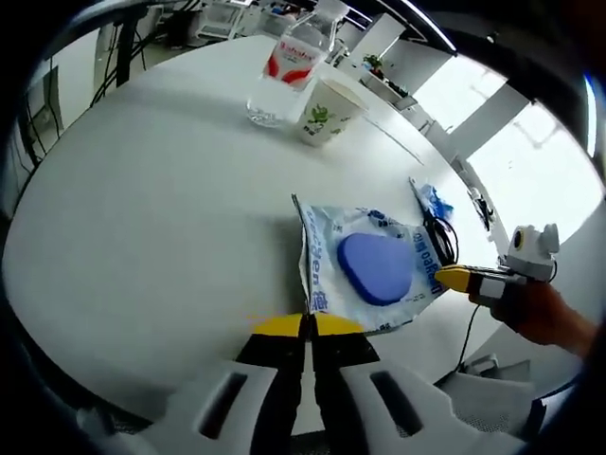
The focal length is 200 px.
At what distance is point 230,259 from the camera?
0.130m

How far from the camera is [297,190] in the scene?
7.65 inches

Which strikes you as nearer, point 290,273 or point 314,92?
point 290,273

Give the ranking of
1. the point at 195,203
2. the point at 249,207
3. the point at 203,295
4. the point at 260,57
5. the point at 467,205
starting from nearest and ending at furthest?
the point at 203,295 < the point at 195,203 < the point at 249,207 < the point at 260,57 < the point at 467,205

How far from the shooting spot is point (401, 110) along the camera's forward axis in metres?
2.529

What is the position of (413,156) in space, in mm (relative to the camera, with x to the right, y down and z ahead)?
(318, -211, 524)

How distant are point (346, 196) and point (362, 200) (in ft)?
0.091

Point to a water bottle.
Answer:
(293, 62)

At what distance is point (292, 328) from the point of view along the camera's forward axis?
3.50 inches

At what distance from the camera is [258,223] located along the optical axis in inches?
6.11

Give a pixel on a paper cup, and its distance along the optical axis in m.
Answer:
(329, 111), 0.199 m

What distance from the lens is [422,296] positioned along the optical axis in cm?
19.6

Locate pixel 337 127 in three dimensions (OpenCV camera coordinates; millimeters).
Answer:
(35, -120, 220)

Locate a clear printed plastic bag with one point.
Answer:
(327,261)

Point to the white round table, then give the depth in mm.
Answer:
(161, 217), 114 mm

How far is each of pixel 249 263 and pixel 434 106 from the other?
4.443m

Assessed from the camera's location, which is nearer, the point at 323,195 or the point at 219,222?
the point at 219,222

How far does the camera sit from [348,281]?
0.542ft

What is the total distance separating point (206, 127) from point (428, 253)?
30.3 centimetres

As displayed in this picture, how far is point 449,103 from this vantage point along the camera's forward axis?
2.541m

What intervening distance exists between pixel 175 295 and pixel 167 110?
0.653 feet
